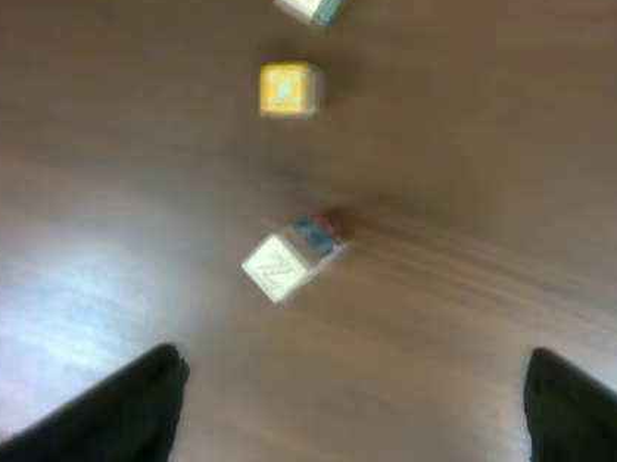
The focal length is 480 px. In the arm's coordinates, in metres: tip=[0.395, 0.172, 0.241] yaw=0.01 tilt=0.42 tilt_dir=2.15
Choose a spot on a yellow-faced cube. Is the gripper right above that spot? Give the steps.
Yellow-faced cube: at (290, 80)
Going straight down, the gripper lands at: (436, 218)
Offset right in the picture ~ -0.097 m
Offset up in the picture ~ 0.095 m
Picture right, in the arm's axes = (cos(yaw), sin(yaw)) = (cos(0.01), sin(0.01)) = (1.000, 0.010)
Picture up, in the arm's axes = (-sin(yaw), cos(yaw)) = (-0.010, 1.000)
Move = offset right * picture right + offset up * picture up = -0.097 * (1.000, 0.010) + 0.095 * (-0.010, 1.000) = (-0.098, 0.094) m
Goal = tip + move = (0.395, 0.172) + (-0.098, 0.094) = (0.297, 0.266) m
Length of the move = sqrt((-0.098)**2 + 0.094**2) = 0.136 m
Lined up (within 0.02 m)? 0.136 >= 0.02, so no
